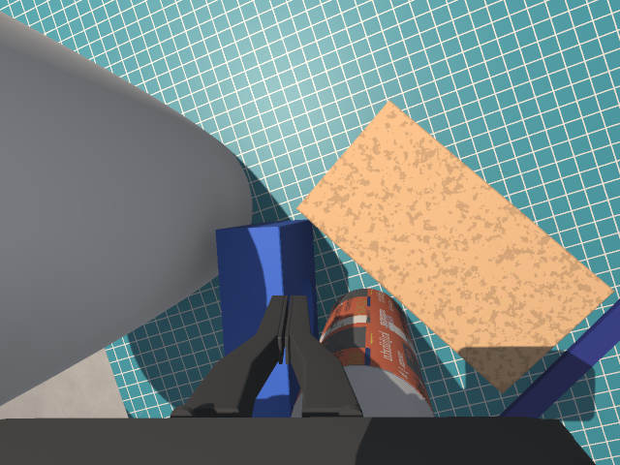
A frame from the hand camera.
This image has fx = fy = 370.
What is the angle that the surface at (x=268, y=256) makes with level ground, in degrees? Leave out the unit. 0
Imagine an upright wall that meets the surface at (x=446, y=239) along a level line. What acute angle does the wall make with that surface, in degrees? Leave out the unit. 90
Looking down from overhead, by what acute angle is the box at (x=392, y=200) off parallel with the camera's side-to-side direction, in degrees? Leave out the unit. 41
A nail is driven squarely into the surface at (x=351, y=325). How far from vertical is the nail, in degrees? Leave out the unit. 90
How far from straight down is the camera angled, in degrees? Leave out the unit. 10
